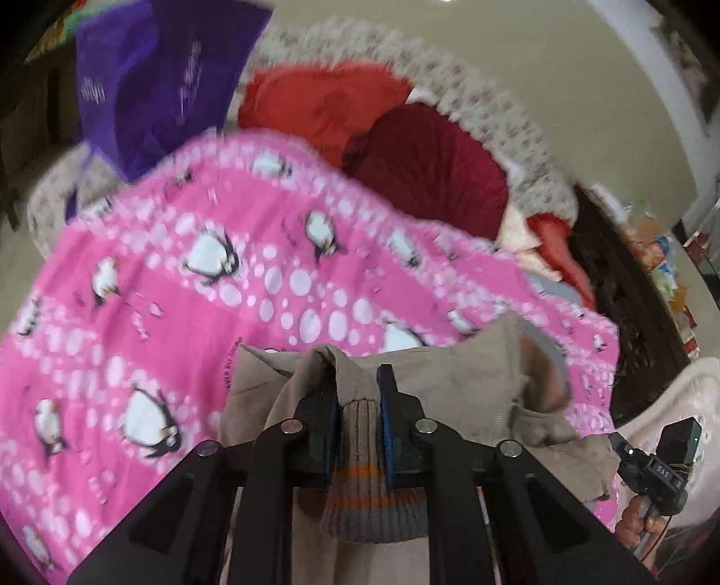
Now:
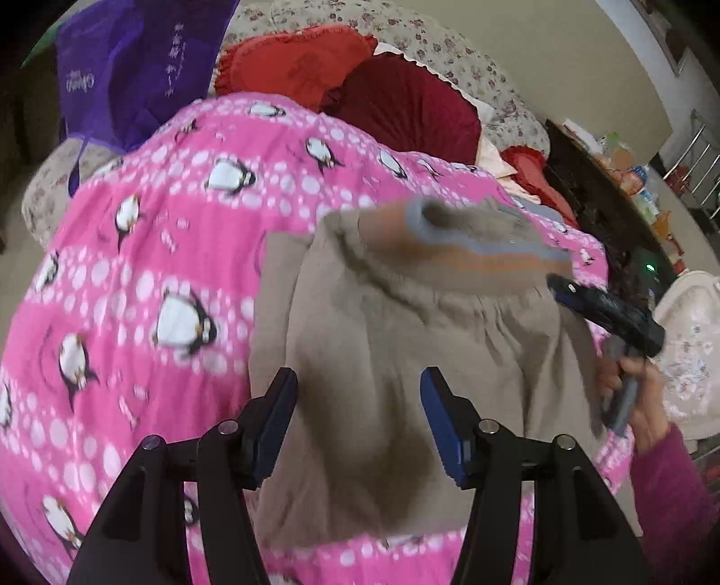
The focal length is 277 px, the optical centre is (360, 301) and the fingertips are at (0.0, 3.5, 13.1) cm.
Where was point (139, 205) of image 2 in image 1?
[117, 271]
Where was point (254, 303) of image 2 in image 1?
[221, 420]
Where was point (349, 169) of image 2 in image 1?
[352, 257]
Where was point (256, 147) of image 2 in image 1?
[248, 220]
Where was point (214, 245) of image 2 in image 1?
[185, 344]
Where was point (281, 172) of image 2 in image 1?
[268, 261]
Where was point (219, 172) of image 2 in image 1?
[201, 249]
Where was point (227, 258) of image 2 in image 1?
[197, 362]
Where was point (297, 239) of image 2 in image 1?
[269, 361]
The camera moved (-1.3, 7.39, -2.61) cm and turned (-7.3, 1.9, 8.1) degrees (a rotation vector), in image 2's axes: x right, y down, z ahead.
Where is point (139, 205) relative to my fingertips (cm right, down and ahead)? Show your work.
Same point in image 1: (117, 271)
Lens distortion: too large to triangulate
Depth ≈ 18.4 cm
Right of the camera ≈ -20.4 cm
Down from the camera ≈ -8.8 cm
Offset = (right, down, depth) − fingertips = (-20.4, -8.8, 18.4) − (0.0, 3.5, 13.1) = (-20.4, -12.3, 5.3) cm
Between the fingers? no
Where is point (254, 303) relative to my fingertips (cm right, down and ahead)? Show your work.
Same point in image 1: (221, 420)
Lens distortion: too large to triangulate
Depth ≈ 19.8 cm
Right of the camera ≈ -7.9 cm
Down from the camera ≈ 0.2 cm
Offset = (right, down, depth) − fingertips = (-7.9, 0.2, 19.8) − (0.0, 3.5, 13.1) = (-7.9, -3.3, 6.7) cm
Between the fingers? no
